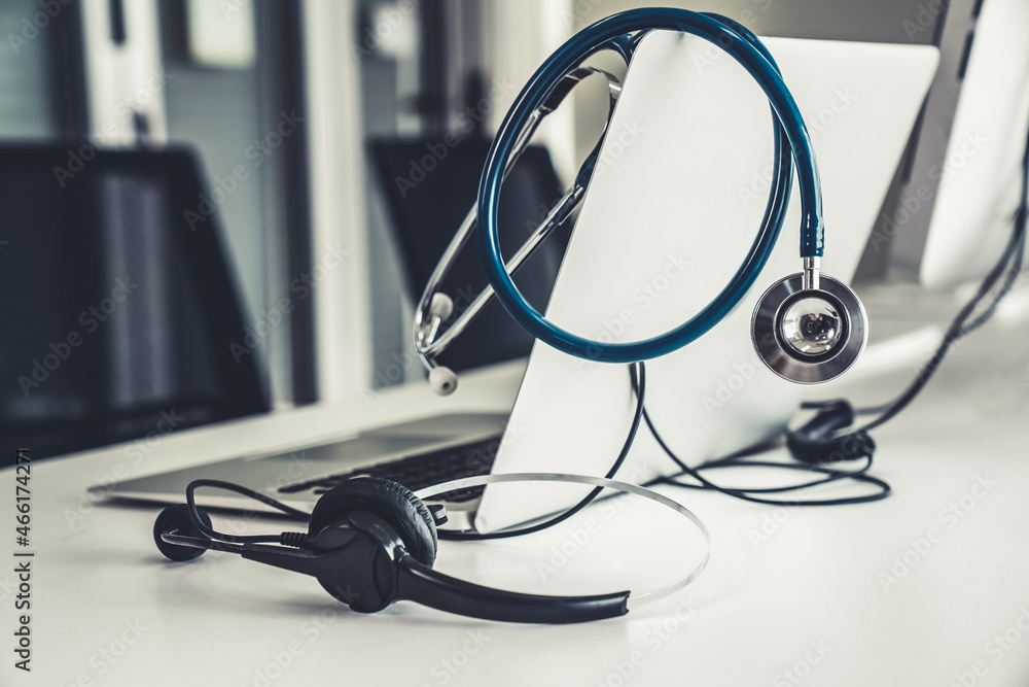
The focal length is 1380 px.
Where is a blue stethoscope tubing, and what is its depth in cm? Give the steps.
Position in the image: (774, 208)
Edges: (511, 313), (777, 69)
Size in the image = √((777 - 511)² + (313 - 69)²) = 361 px
True size ≈ 14.8 cm
Depth = focal length · true size / size in the image = 1380 · 14.8 / 361 = 56.6 cm
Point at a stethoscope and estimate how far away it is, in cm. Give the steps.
Position in the image: (781, 317)
Edges: (482, 187), (861, 305)
Size in the image = √((861 - 482)² + (305 - 187)²) = 397 px
True size ≈ 16.3 cm
Depth = focal length · true size / size in the image = 1380 · 16.3 / 397 = 56.7 cm
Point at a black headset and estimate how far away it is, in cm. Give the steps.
Position in the image: (371, 555)
Edges: (166, 510), (627, 609)
Size in the image = √((627 - 166)² + (609 - 510)²) = 472 px
True size ≈ 18.1 cm
Depth = focal length · true size / size in the image = 1380 · 18.1 / 472 = 52.9 cm
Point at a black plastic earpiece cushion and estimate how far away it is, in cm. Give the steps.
Position in the image: (382, 507)
Edges: (323, 494), (435, 529)
Size in the image = √((435 - 323)² + (529 - 494)²) = 117 px
True size ≈ 4.6 cm
Depth = focal length · true size / size in the image = 1380 · 4.6 / 117 = 54.3 cm
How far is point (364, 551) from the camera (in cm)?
52.2
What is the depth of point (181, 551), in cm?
59.0
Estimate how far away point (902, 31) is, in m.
0.88
